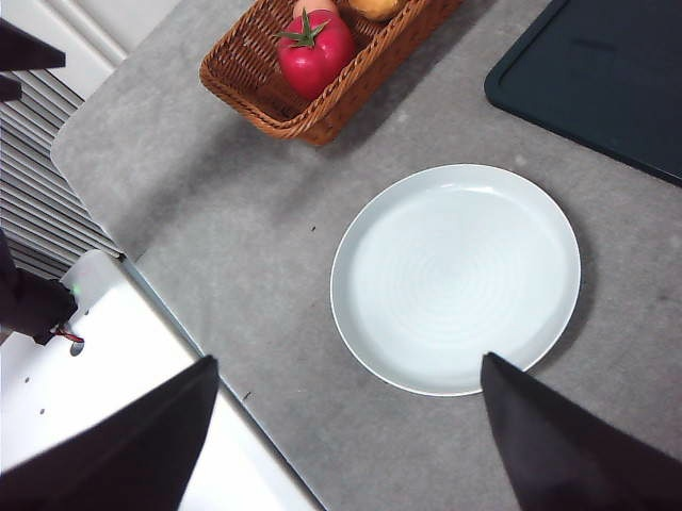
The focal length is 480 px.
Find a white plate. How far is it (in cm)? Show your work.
Position in the image: (455, 268)
Endpoints: (340, 332), (569, 225)
Size in the image = √((569 − 340)² + (332 − 225)²) = 253 px
Real size ≈ 18.3 cm
Distance from the camera = focal length × real size ÷ size in the image = 480 × 18.3 ÷ 253 = 34.7 cm
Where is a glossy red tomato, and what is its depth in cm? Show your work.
Position in the image: (315, 47)
Endpoints: (285, 78), (342, 21)
Size in the image = √((342 − 285)² + (78 − 21)²) = 81 px
Real size ≈ 7.4 cm
Distance from the camera = focal length × real size ÷ size in the image = 480 × 7.4 ÷ 81 = 43.9 cm
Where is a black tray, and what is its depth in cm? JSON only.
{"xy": [593, 73], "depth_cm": 39.3}
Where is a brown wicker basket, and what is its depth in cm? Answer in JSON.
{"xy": [240, 71], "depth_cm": 54.3}
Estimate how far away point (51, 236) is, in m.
1.490
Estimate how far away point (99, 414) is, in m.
0.450
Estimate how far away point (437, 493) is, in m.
0.314
